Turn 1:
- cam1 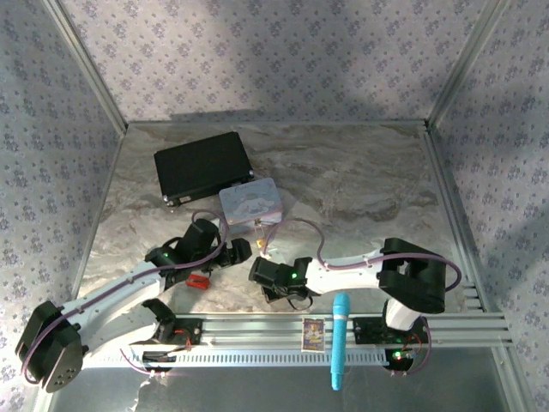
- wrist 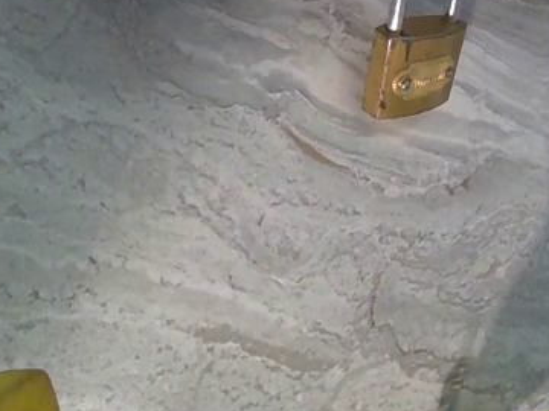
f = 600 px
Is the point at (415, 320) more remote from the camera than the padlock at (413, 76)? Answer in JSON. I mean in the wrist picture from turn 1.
{"result": true}
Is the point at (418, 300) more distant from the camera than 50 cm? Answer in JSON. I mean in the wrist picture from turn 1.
{"result": false}
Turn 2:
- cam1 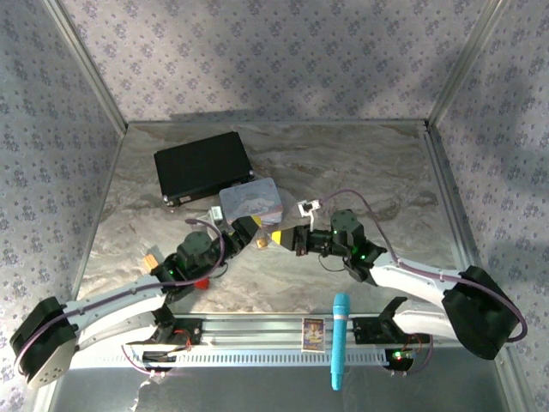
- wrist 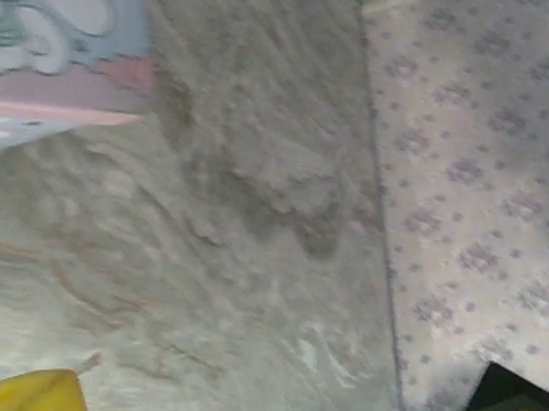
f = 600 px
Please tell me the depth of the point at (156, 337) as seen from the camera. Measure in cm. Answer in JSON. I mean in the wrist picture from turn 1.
{"result_cm": 15.4}
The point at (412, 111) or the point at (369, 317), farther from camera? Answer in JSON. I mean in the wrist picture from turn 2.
{"result": "point at (412, 111)"}
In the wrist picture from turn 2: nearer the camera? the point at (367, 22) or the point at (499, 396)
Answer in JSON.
{"result": "point at (499, 396)"}
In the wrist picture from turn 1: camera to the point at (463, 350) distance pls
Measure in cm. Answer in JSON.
{"result_cm": 20.9}
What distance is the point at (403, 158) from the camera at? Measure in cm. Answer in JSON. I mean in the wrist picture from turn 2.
{"result_cm": 81.6}
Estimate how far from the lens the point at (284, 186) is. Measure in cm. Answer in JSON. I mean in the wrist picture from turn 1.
{"result_cm": 16.8}
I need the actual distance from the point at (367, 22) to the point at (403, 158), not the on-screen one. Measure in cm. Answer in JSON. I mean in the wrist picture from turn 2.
{"result_cm": 22.8}
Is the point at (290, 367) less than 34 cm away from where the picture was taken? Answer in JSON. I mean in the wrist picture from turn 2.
{"result": false}
